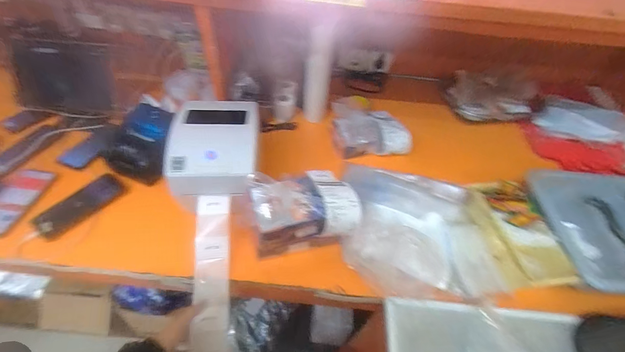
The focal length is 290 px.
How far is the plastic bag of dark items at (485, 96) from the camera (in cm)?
85.2
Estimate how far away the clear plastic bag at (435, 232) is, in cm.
62.8
